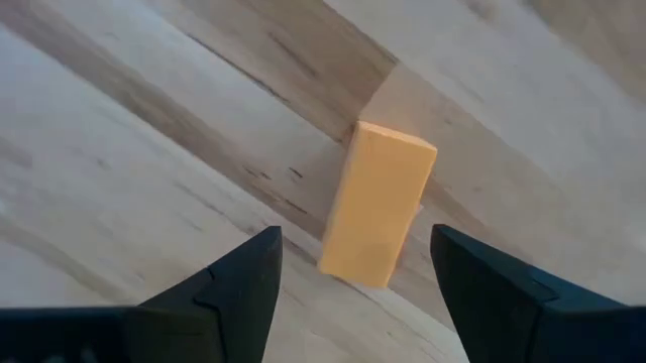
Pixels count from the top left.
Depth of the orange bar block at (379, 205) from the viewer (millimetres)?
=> Roughly 126 millimetres.
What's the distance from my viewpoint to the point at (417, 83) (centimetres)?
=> Looks like 14.2 centimetres.
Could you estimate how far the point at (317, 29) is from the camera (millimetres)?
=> The depth is 138 millimetres.
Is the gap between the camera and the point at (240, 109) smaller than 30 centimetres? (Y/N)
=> Y
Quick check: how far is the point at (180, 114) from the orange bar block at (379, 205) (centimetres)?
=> About 10.0 centimetres.
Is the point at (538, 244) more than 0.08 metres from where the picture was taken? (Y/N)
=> Y
